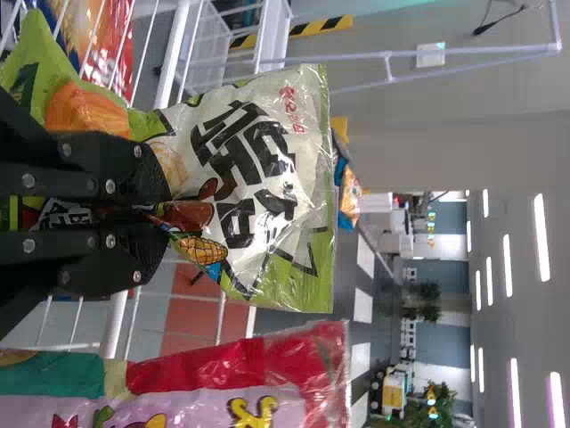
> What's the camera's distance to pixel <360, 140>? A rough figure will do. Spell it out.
one thousand six hundred seventy-seven millimetres
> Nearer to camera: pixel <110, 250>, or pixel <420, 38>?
pixel <110, 250>
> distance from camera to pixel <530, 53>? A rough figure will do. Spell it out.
one thousand two hundred forty-three millimetres
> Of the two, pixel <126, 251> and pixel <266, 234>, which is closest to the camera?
pixel <126, 251>
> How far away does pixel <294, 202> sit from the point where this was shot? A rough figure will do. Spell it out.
one hundred seventy-one millimetres
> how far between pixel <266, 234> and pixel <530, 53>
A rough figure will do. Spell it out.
one thousand five hundred five millimetres
